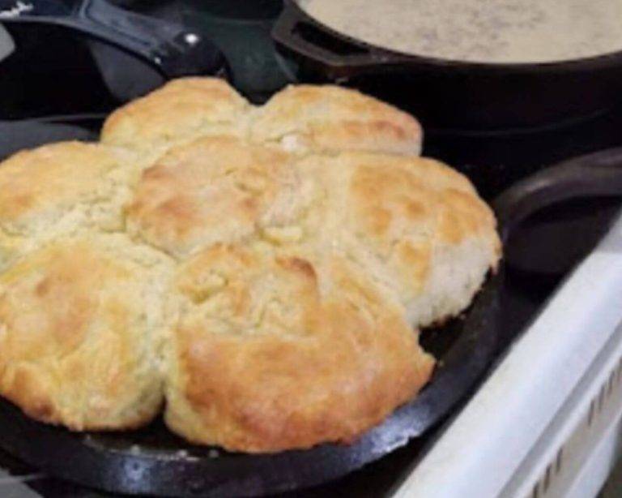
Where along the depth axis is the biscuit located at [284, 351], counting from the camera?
Approx. 0.668 m
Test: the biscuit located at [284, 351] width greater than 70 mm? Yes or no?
Yes
